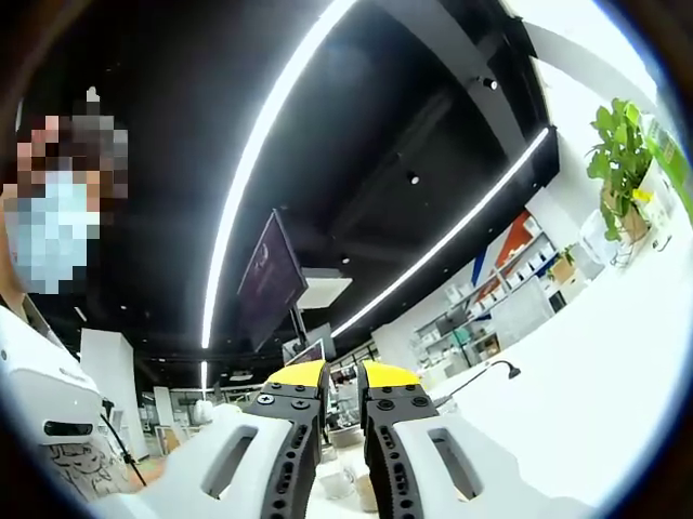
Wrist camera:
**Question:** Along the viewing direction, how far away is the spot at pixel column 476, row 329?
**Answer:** 456.4 centimetres, roughly.

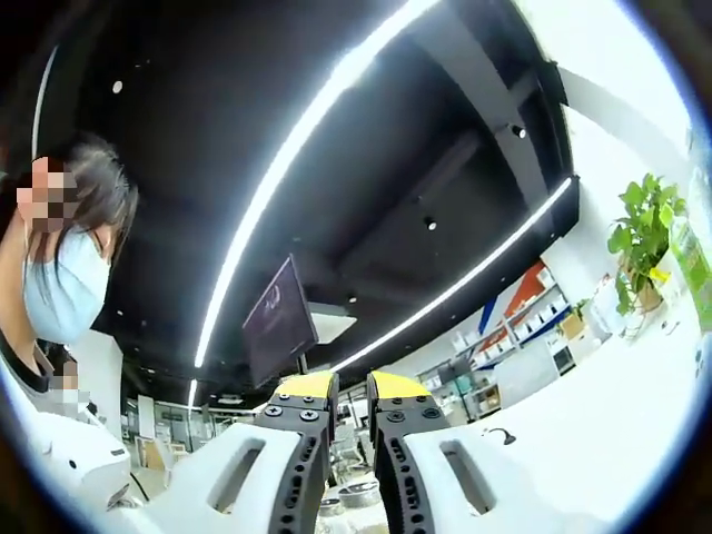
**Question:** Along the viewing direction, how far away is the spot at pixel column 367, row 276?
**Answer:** 334.6 centimetres, roughly.

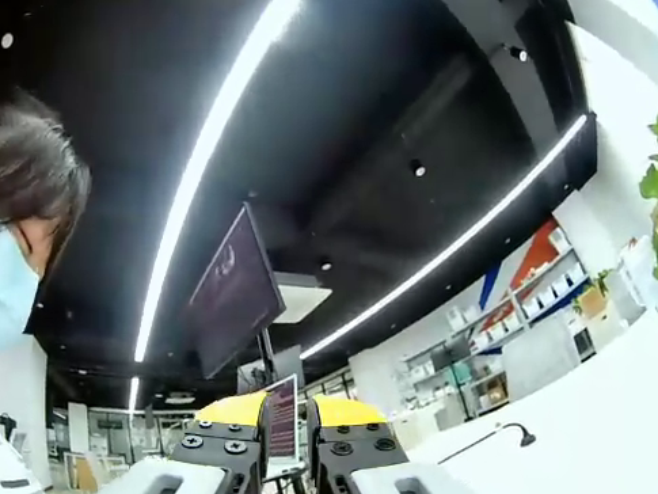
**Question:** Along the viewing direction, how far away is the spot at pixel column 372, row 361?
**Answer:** 568.5 centimetres, roughly.

